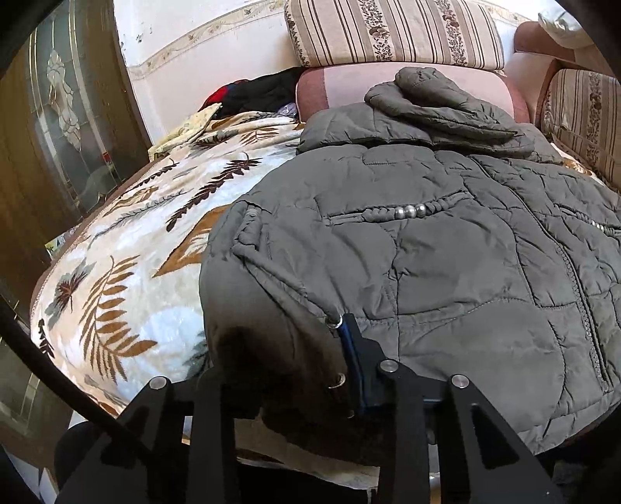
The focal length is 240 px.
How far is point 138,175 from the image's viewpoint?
60.9 centimetres

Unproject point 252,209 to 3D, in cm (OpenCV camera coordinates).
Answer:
(-4.4, -3.9, 17.9)

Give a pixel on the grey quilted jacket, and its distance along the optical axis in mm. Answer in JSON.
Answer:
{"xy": [446, 248], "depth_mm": 133}

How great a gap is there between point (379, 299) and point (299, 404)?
6.9 centimetres

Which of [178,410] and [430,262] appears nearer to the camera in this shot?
[178,410]

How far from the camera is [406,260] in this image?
137 mm

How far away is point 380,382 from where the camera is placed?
0.070 m

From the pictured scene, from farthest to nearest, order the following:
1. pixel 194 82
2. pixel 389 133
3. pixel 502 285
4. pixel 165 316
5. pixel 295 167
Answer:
pixel 194 82 > pixel 389 133 > pixel 295 167 > pixel 165 316 > pixel 502 285

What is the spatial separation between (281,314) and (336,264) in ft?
0.191

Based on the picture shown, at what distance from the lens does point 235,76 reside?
0.790 meters

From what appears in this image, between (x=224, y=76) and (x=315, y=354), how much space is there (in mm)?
1174

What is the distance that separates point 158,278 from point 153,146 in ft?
2.868

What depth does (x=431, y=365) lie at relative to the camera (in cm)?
9.0

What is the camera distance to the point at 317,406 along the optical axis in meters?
0.085

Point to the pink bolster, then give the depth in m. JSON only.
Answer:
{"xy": [342, 81], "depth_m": 0.565}

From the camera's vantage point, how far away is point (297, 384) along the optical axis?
3.46 inches

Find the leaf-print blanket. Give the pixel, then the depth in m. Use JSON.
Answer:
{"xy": [128, 271], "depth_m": 0.220}

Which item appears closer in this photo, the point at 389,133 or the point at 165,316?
the point at 165,316

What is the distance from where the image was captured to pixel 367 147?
0.314 metres

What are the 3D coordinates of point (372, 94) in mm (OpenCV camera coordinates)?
(112, -293, 341)
